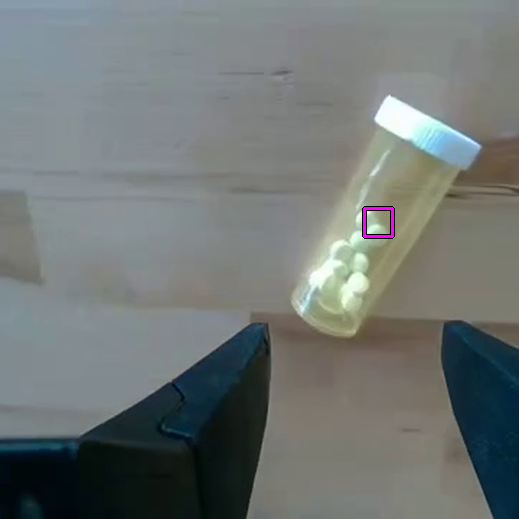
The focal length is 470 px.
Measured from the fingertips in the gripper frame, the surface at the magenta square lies 0.7 centimetres to the right, 1.7 centimetres up and 3.8 centimetres forward.
